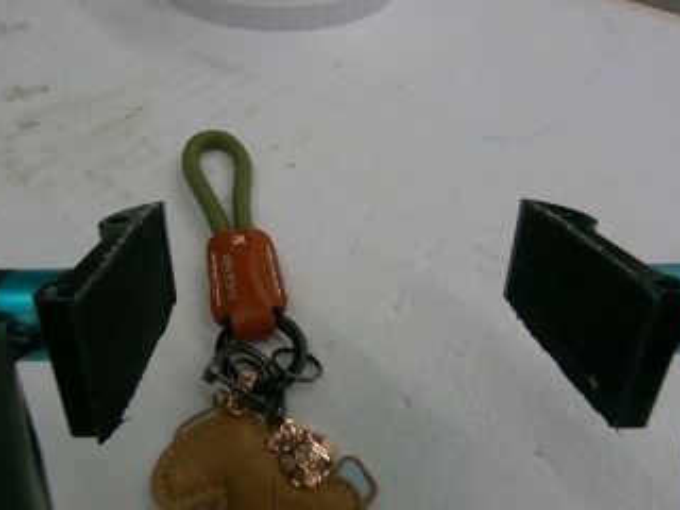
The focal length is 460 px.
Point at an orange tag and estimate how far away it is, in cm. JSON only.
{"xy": [249, 298], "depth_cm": 14.1}
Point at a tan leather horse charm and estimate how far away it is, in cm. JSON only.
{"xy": [217, 472], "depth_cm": 11.3}
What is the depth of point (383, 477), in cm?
12.1
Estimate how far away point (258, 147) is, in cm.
20.6
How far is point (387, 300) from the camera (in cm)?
15.7
